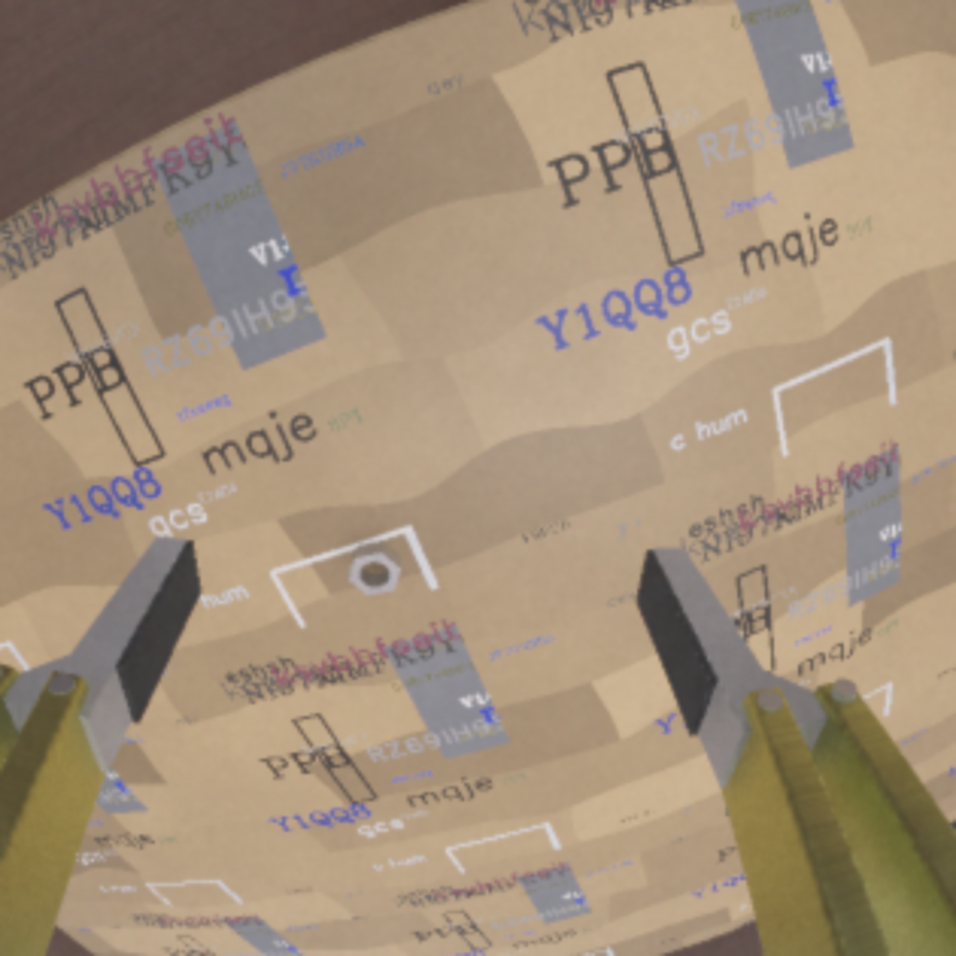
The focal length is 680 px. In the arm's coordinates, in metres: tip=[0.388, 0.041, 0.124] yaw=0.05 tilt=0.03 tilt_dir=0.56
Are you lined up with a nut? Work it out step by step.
Nut: at (374, 578)
Going straight down, the gripper lands at: (415, 436)
Error right in the picture ≈ -0.014 m
Error up in the picture ≈ -0.053 m
Picture right, in the arm's axes = (cos(yaw), sin(yaw)) = (cos(0.05), sin(0.05)) = (0.999, 0.050)
Picture up, in the arm's axes = (-sin(yaw), cos(yaw)) = (-0.050, 0.999)
Move = error right × picture right + error up × picture up = -0.014 × (0.999, 0.050) + (-0.053) × (-0.050, 0.999) = (-0.011, -0.054) m
New position = tip + move = (0.388, 0.041) + (-0.011, -0.054) = (0.377, -0.013) m
Length of the move = √((-0.011)² + (-0.054)²) = 0.055 m
Lined up (within 0.02 m)? 0.055 ≥ 0.02, so no
